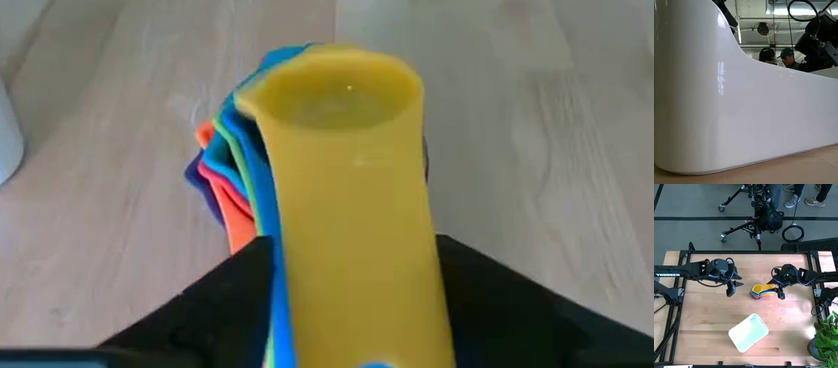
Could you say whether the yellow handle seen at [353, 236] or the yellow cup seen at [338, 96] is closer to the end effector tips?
yellow handle
